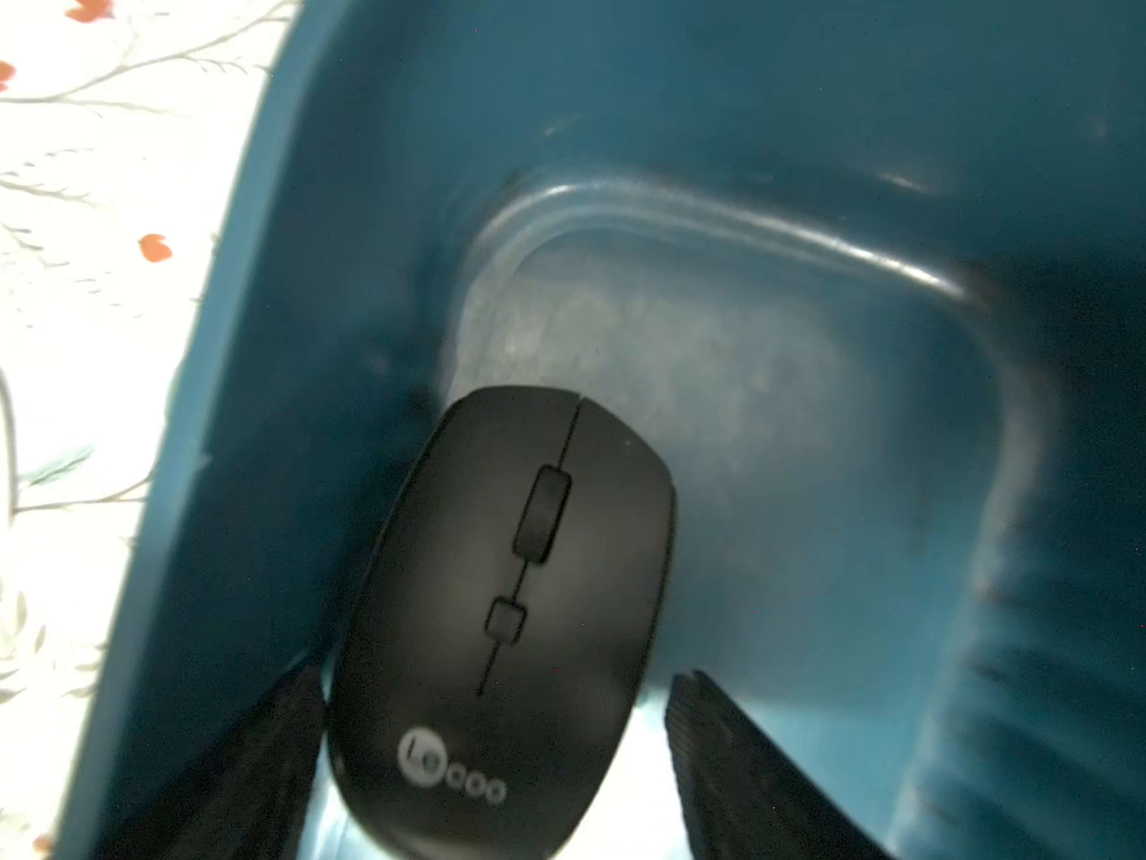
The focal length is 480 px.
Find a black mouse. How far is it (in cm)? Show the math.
Position in the image: (490, 670)
Opposite edges: (364, 583), (641, 674)
Span in the image = √((641 - 364)² + (674 - 583)²) = 292 px
Real span ≈ 5.2 cm
Distance = focal length × real span / span in the image = 480 × 5.2 / 292 = 8.5 cm
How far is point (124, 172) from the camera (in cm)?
12.1
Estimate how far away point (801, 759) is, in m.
0.111
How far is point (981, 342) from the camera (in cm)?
10.7
